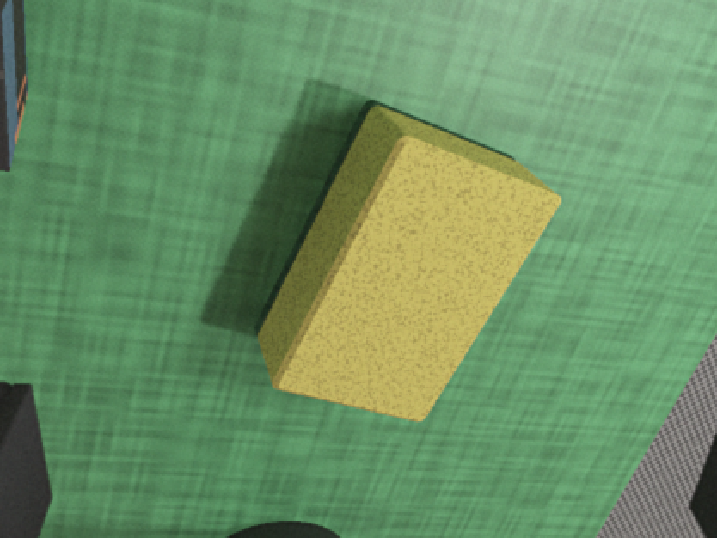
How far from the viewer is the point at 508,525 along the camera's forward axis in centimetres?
43.5

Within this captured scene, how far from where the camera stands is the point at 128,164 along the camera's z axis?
0.898 feet

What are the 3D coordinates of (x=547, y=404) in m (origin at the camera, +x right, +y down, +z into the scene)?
(0.092, 0.066, 0.396)

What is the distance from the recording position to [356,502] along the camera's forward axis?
394mm

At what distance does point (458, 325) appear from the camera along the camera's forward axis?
0.30 m

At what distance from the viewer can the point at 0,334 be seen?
292 millimetres

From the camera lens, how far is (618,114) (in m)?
0.32

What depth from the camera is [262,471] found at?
0.37m

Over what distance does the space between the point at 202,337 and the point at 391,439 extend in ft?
0.37

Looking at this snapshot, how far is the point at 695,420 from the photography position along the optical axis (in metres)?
1.75

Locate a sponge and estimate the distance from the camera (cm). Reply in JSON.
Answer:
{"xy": [399, 265], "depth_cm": 27.9}

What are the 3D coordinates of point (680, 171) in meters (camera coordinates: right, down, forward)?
(0.135, -0.041, 0.346)
